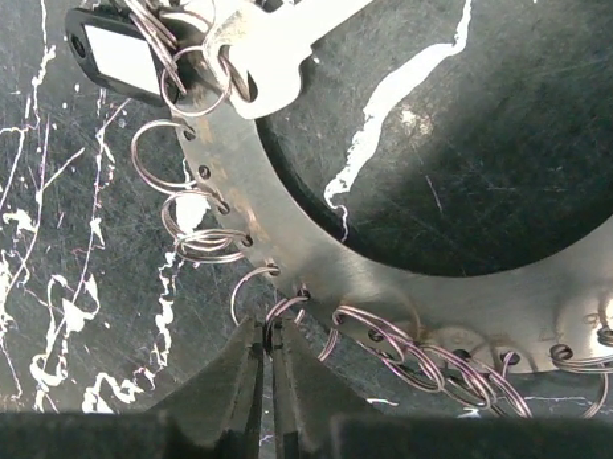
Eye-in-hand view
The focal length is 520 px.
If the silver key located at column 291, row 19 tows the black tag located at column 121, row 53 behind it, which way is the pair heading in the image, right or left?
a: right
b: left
a
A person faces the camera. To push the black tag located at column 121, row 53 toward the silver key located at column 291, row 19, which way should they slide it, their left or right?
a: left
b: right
a
